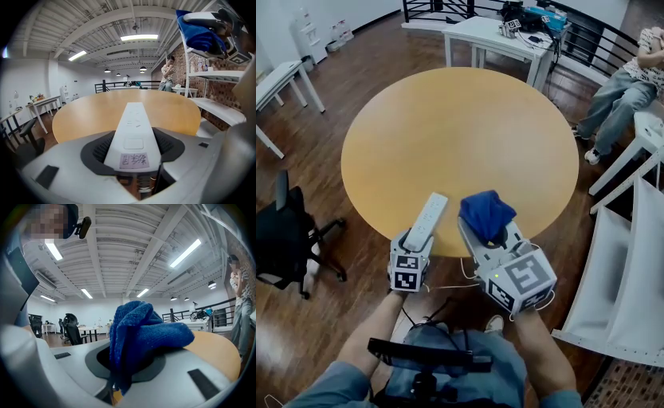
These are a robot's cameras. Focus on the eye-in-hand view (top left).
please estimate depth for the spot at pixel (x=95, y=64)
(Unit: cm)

Seen from the camera, the spot at pixel (x=95, y=64) lies at a depth of 375.5 centimetres.

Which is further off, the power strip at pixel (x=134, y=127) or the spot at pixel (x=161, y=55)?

Of the power strip at pixel (x=134, y=127) and the spot at pixel (x=161, y=55), the more remote from the camera is the spot at pixel (x=161, y=55).

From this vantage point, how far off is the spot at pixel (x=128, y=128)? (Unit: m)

The z-distance from the camera to the spot at pixel (x=128, y=128) is 0.099 metres.

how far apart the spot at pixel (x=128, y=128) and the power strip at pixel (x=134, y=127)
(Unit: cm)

The Euclidean distance from the spot at pixel (x=128, y=128) to the power strip at pixel (x=134, y=127) measures 1.1 centimetres.

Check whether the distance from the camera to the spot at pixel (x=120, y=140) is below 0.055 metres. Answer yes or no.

No.

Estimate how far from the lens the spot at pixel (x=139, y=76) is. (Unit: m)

From the lens, the spot at pixel (x=139, y=76) is about 4.758 metres away.

